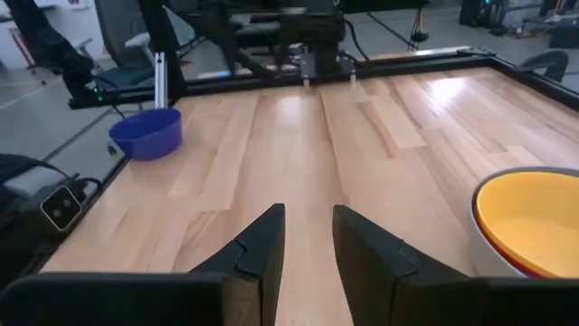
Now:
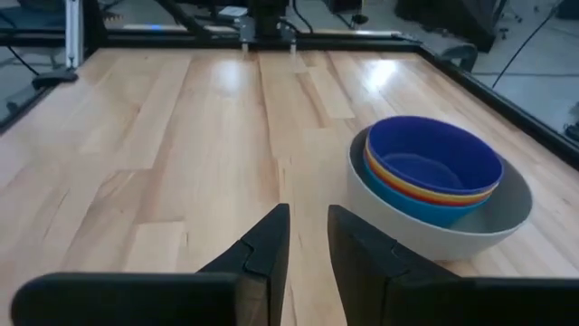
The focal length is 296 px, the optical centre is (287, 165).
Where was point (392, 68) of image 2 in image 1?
[462, 86]
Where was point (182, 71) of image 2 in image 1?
[250, 111]
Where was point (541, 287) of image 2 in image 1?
on the gripper
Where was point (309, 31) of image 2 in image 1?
[365, 59]
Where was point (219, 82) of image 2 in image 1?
[284, 120]
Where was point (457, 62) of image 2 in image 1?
[541, 71]
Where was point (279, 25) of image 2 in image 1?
[338, 58]
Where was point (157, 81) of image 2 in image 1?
[230, 124]
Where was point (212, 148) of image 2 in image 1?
[283, 187]
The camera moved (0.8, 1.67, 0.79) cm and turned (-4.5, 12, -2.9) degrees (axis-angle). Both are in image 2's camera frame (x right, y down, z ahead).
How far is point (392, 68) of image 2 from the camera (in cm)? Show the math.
In image 1: (462, 86)
Lens distortion: small
With the camera's turn undone = (462, 86) rotated by (4.5, -12, 2.9) degrees = (393, 76)
Parallax in y = 76 - 68 = 8 px, too small to triangulate
Depth: about 62.5 cm
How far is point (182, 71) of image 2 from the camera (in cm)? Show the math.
In image 1: (250, 111)
Lens distortion: small
With the camera's turn undone = (250, 111) rotated by (4.5, -12, 2.9) degrees = (187, 80)
Parallax in y = 80 - 71 = 9 px, too small to triangulate
Depth: about 55.2 cm
